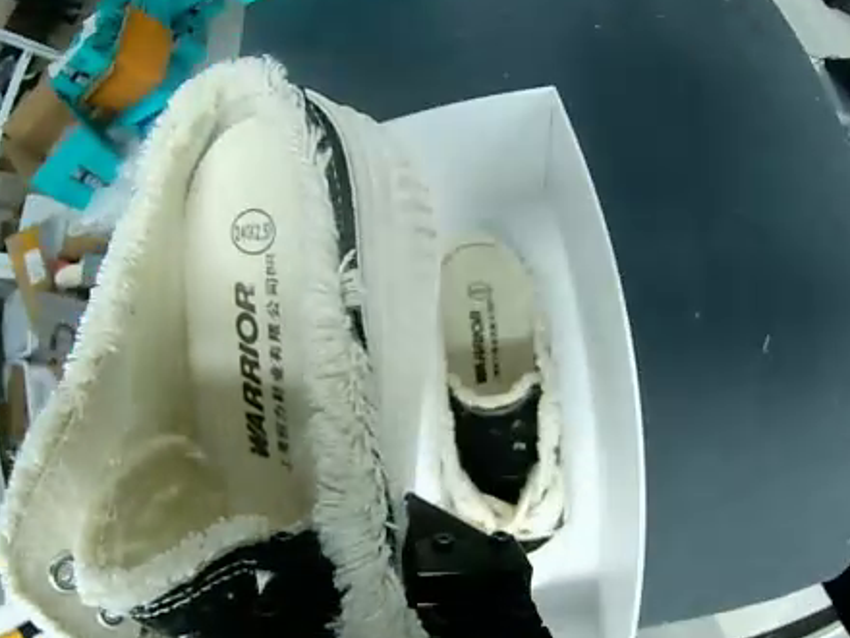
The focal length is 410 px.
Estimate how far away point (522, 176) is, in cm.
25.1
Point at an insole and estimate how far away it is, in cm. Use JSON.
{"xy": [487, 285], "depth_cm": 26.9}
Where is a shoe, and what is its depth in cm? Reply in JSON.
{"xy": [501, 463], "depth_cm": 22.8}
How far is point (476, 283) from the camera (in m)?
0.272
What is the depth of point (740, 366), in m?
0.238
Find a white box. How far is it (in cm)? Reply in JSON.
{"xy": [501, 159], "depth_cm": 22.6}
